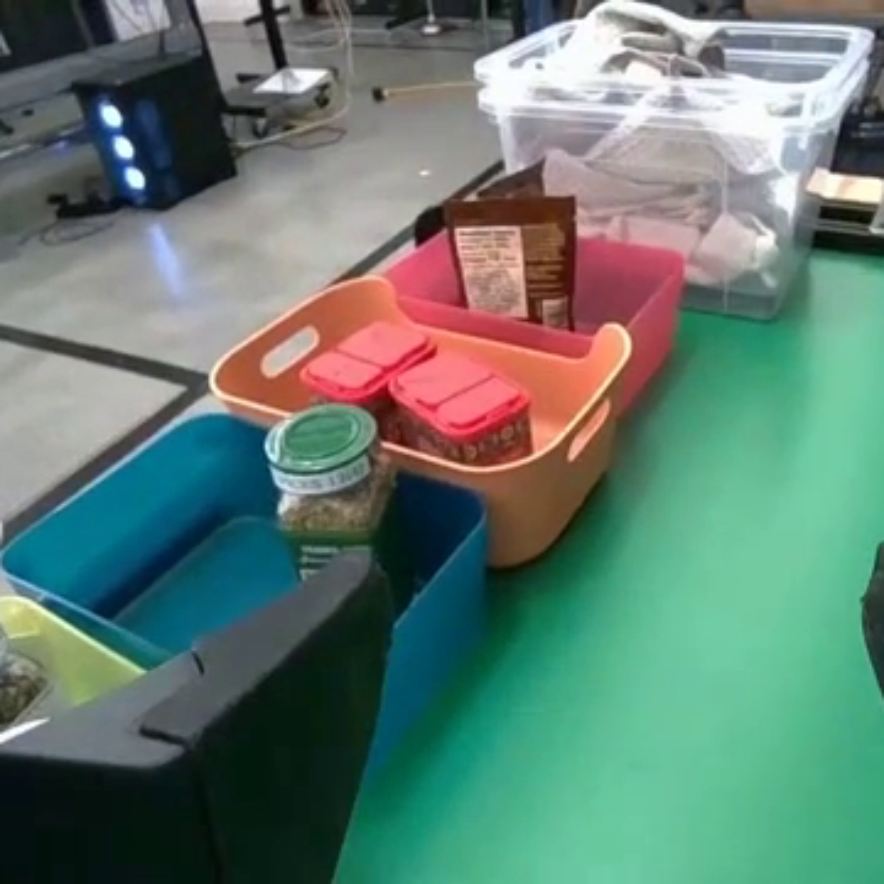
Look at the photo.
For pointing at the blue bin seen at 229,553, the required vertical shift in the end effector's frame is down.
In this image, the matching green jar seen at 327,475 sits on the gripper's left.
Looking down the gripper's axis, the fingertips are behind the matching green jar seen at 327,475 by 8 in.
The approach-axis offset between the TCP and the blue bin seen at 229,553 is 12 in.
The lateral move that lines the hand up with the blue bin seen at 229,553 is 8 in to the left.
